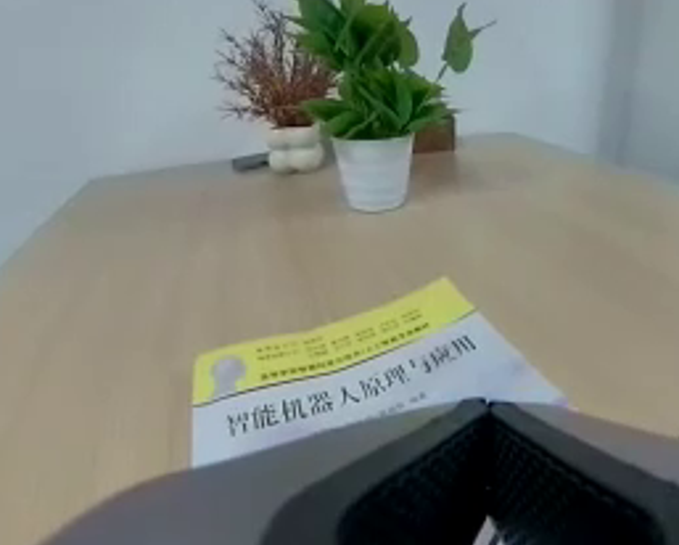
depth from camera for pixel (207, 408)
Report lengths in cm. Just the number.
24.2
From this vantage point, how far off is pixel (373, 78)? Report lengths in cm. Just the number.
43.5
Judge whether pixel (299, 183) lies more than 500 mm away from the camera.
Yep
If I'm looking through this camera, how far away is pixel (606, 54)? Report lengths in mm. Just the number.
897
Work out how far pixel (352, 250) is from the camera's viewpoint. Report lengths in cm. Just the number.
43.3
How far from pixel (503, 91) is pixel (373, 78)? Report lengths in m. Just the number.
0.660
